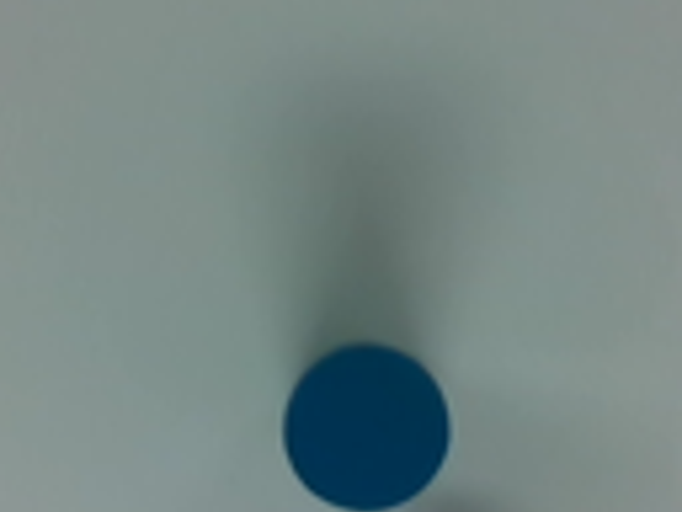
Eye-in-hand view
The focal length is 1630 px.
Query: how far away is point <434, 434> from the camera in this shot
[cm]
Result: Somewhere near 28.2 cm.
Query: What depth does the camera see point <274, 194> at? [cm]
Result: 33.9 cm or so.
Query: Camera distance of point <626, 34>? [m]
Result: 0.340 m or so.
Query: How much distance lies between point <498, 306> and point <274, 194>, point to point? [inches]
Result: I get 2.0 in.
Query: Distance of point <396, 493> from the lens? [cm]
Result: Looks like 28.2 cm.
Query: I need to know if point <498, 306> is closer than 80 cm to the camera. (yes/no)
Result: yes
